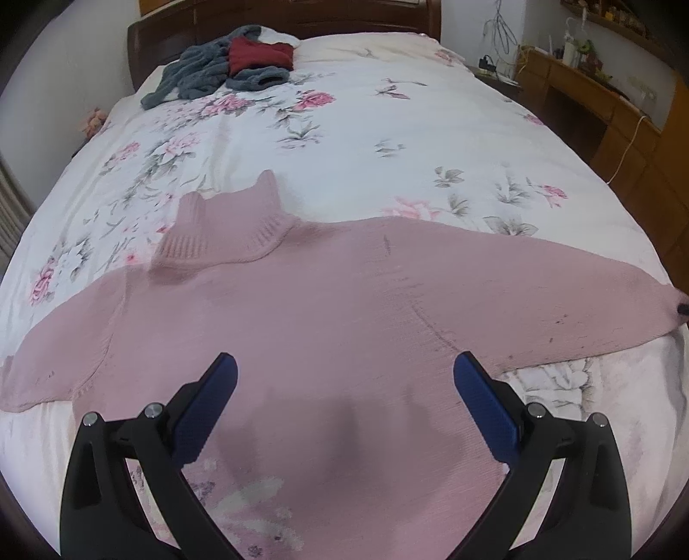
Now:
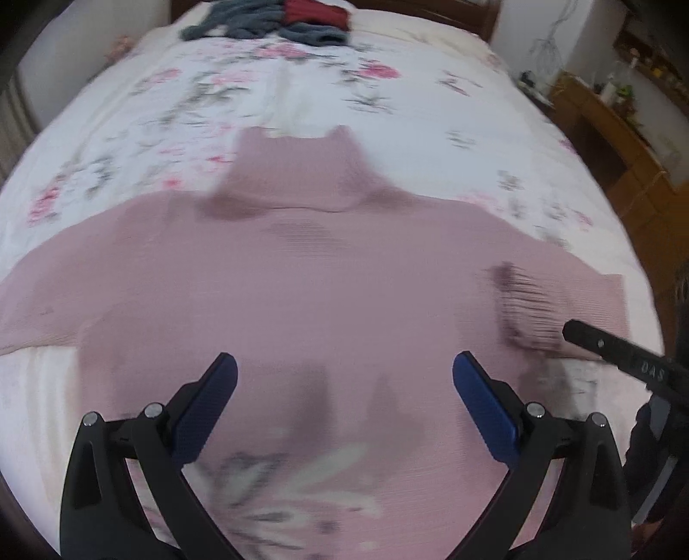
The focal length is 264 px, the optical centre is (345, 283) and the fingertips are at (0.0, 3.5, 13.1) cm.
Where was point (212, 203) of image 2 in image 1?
[154, 273]
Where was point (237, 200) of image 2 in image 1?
[171, 267]
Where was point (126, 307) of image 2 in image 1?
[105, 366]
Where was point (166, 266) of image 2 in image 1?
[128, 330]
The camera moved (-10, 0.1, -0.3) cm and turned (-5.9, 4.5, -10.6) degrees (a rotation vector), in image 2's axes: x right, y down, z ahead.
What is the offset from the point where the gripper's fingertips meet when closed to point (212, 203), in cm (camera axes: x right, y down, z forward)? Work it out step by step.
Match in image 1: (154, 273)
Lens distortion: too large to triangulate
Depth by eye: about 22.7 cm
Right of the camera: about -13.0 cm
Down from the camera: about -7.8 cm
Offset = (right, down, depth) - fingertips = (-13.0, -7.8, 22.7) - (0.0, 3.5, 13.1) = (-13.0, -11.3, 9.6) cm
Between the fingers? no
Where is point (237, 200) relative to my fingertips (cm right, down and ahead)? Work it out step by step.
Match in image 1: (171, 267)
Lens distortion: too large to triangulate
Depth by eye: about 23.0 cm
Right of the camera: about -10.4 cm
Down from the camera: about -8.0 cm
Offset = (right, down, depth) - fingertips = (-10.4, -8.0, 23.0) - (0.0, 3.5, 13.1) = (-10.4, -11.5, 9.9) cm
Between the fingers? no
